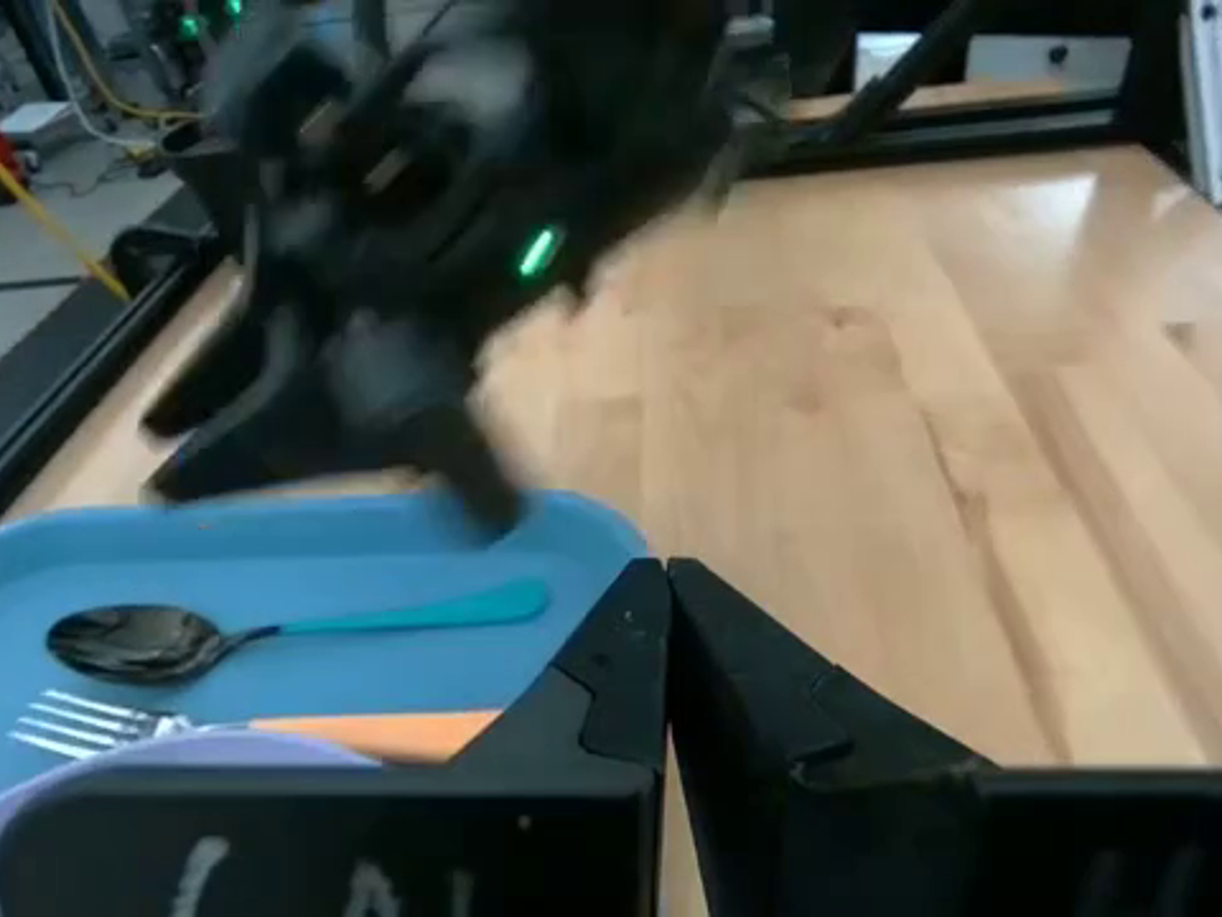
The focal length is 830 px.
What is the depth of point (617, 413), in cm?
45.7
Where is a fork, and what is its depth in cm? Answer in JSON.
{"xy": [72, 727], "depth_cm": 33.7}
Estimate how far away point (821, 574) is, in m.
0.352
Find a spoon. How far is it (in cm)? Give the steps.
Position in the image: (141, 645)
Opposite edges: (52, 649), (525, 619)
Size in pixels = √((525 − 52)² + (649 − 619)²) = 474 px
Physical size ≈ 19.6 cm
Depth = focal length × physical size / size in pixels = 830 × 19.6 / 474 = 34.3 cm
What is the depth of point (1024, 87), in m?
0.722
